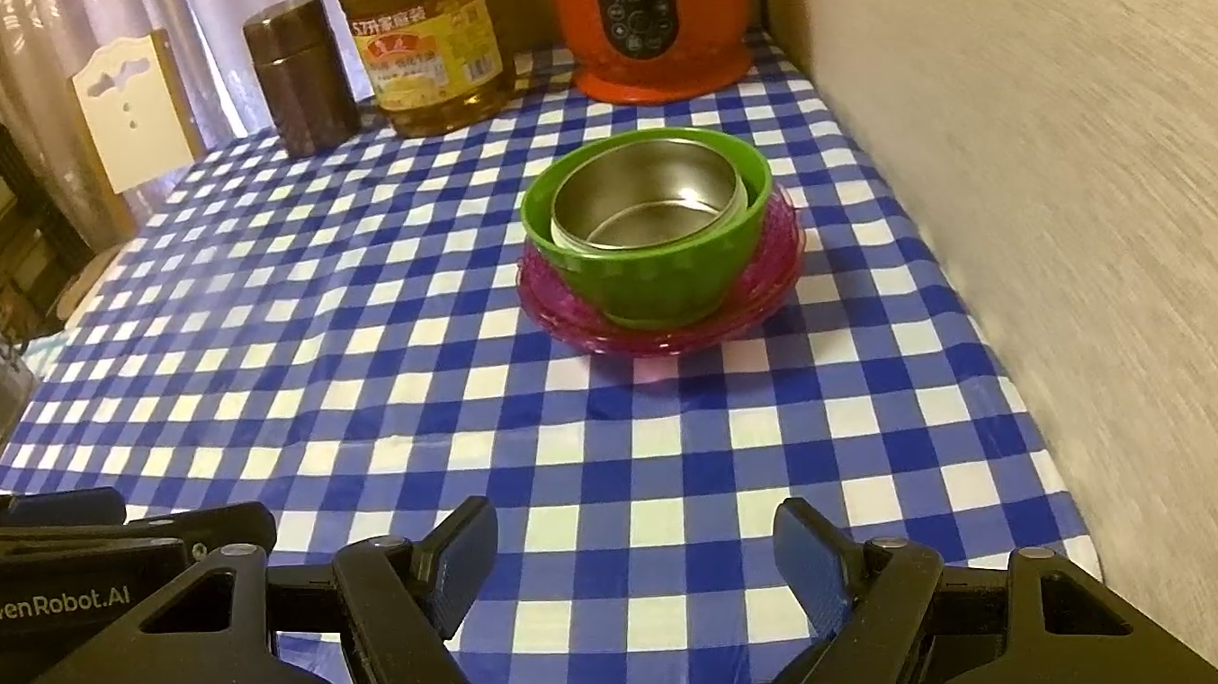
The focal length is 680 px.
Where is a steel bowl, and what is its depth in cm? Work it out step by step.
Pixel: (654, 191)
Edge pixels: (553, 206), (741, 181)
Apparent span = sqrt((741 - 553)^2 + (206 - 181)^2) = 190 px
True span ≈ 11.5 cm
Distance from the camera = focal length * true span / apparent span = 680 * 11.5 / 190 = 41.2 cm
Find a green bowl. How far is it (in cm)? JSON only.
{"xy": [649, 289], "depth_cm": 36.2}
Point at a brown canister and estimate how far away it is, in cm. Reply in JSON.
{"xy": [289, 38], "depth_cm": 66.3}
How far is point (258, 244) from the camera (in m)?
0.62
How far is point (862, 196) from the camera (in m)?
0.51
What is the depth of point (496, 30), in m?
0.69
